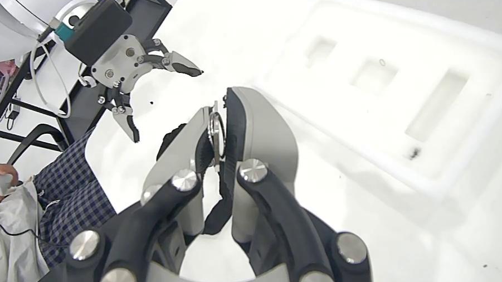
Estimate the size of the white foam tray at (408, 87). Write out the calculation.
Physical size ≈ 30.2 cm
Edge pixels: (306, 12), (489, 128)
Apparent size = √((489 - 306)² + (128 - 12)²) = 217 px
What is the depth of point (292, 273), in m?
0.062
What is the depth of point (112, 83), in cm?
34.6
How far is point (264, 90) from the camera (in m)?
0.440
